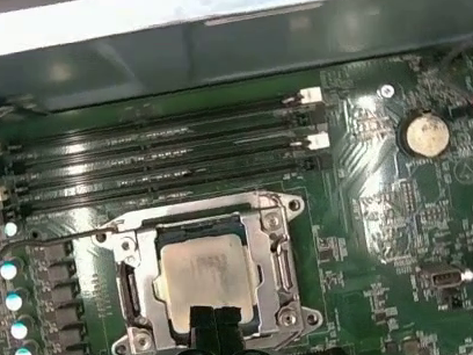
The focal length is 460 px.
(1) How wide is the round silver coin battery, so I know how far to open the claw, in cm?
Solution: The span of the round silver coin battery from edge to edge is 2.3 cm.
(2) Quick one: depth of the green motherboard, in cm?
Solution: The camera is separated from the green motherboard by 22.0 cm.
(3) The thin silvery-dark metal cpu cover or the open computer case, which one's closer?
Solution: Between the open computer case and the thin silvery-dark metal cpu cover, the one more in the foreground is the open computer case.
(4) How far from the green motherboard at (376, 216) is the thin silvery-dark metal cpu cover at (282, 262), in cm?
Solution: Between the thin silvery-dark metal cpu cover and the green motherboard, the distance is 5.1 cm.
